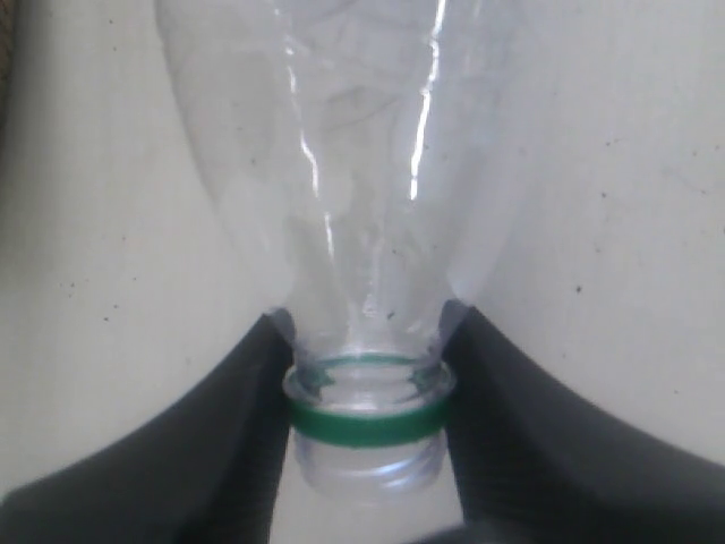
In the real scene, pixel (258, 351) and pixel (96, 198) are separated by 11.3 centimeters, point to point.
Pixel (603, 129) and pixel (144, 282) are 14.1 centimeters apart.
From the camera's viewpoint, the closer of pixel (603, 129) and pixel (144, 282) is pixel (603, 129).
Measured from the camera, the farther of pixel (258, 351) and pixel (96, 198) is pixel (96, 198).
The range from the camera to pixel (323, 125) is 14.7 centimeters.
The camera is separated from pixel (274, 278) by 15.9 centimeters.
